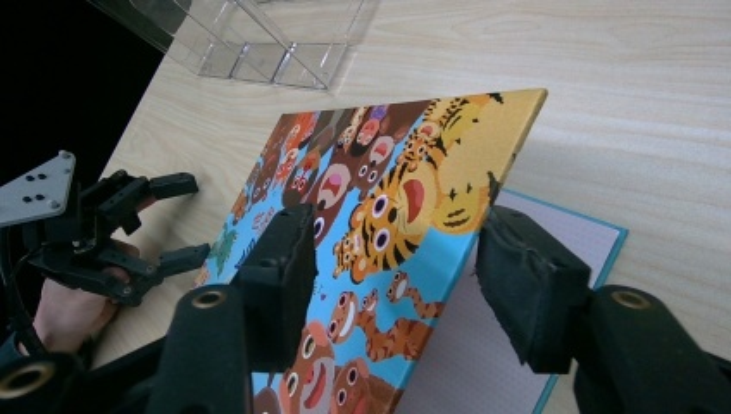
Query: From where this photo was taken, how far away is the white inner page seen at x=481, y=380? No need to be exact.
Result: Around 8 inches
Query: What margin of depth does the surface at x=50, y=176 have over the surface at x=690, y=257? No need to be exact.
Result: Around 4 inches
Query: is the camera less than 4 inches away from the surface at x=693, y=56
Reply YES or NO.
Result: NO
